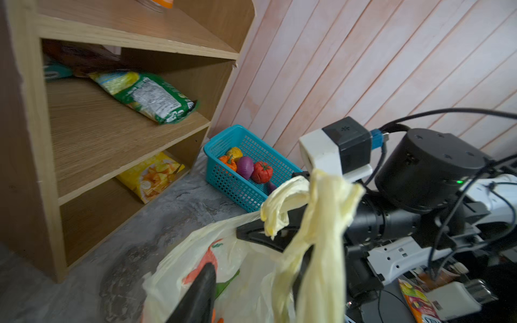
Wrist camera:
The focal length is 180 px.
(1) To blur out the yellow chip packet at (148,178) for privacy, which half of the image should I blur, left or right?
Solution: Left
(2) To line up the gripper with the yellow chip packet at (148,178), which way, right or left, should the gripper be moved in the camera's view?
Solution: Left
